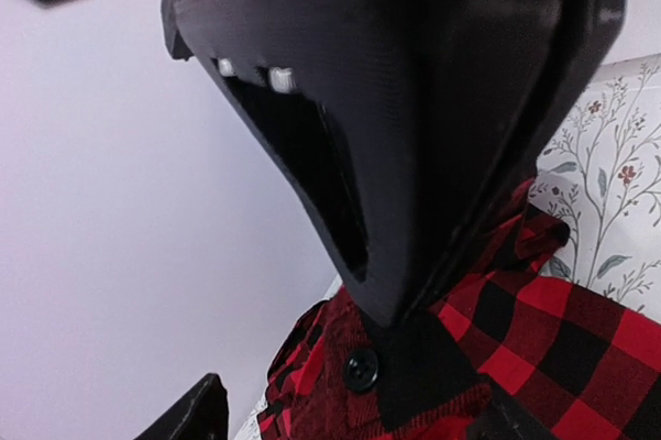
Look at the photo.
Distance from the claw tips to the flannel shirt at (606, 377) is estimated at 178 mm.
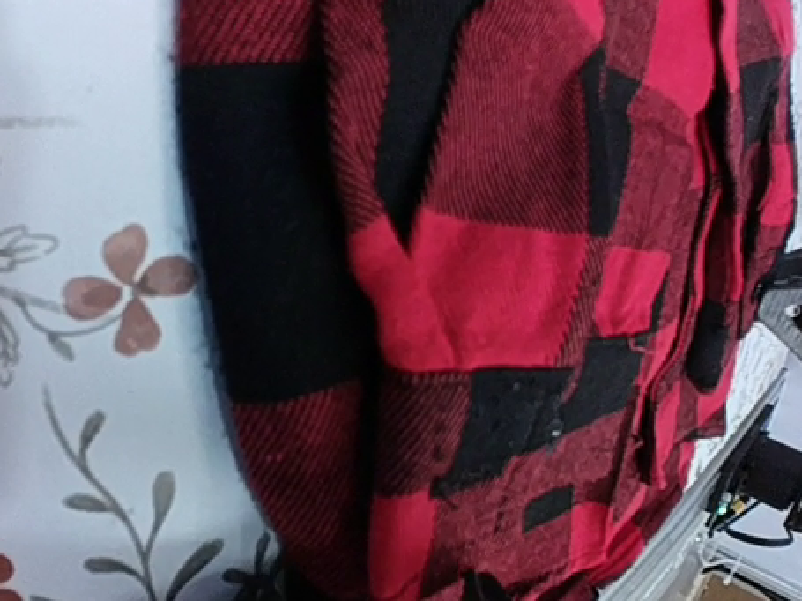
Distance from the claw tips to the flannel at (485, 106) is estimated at 80 mm.
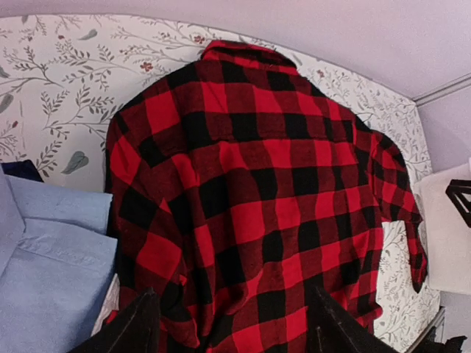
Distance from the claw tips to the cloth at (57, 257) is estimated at 120 mm.
